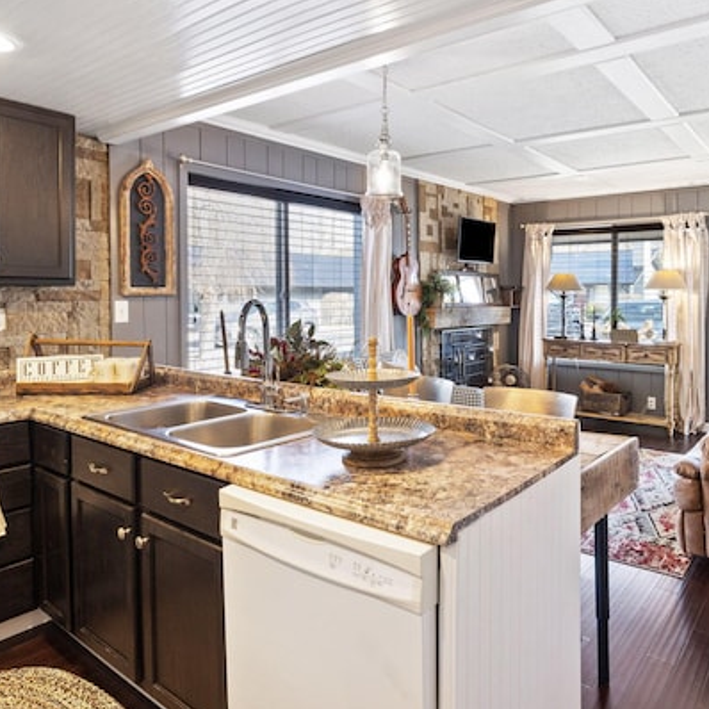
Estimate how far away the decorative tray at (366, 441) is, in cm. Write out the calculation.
Edge pixels: (314, 434), (436, 430)
True span ≈ 33.2 cm
Span in the image = √((436 − 314)² + (434 − 430)²) = 122 px
Focal length ≈ 620 px
Depth = focal length × true span ÷ span in the image = 620 × 33.2 ÷ 122 = 168.7 cm
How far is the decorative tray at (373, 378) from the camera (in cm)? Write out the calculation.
Edge pixels: (325, 378), (420, 376)
True span ≈ 24.6 cm
Span in the image = √((420 − 325)² + (378 − 376)²) = 95 px
Depth = focal length × true span ÷ span in the image = 620 × 24.6 ÷ 95 = 160.5 cm
